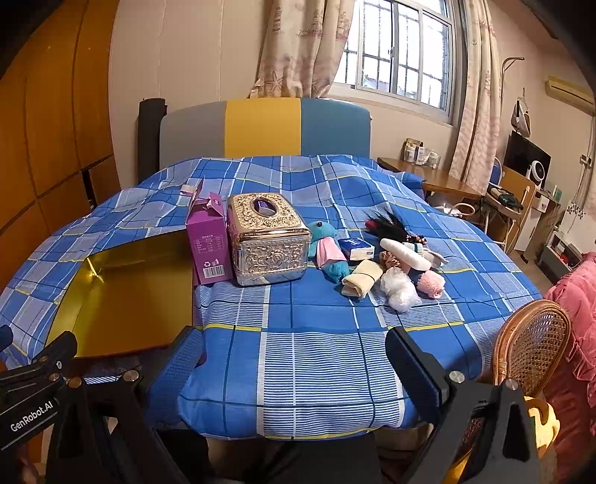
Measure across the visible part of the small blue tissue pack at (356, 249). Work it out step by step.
Physical span ≈ 6.6 cm
Opposite edges: (341, 249), (374, 249)
Span in pixels = 374 − 341 = 33 px
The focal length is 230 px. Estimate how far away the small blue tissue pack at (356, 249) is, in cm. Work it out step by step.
Depth = focal length × physical span ÷ span in pixels = 230 × 6.6 ÷ 33 = 46.0 cm
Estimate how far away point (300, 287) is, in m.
0.384
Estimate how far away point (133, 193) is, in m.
0.746
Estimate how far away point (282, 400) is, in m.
0.226
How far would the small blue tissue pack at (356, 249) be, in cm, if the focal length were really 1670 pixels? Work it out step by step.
Depth = focal length × physical span ÷ span in pixels = 1670 × 6.6 ÷ 33 = 334.0 cm
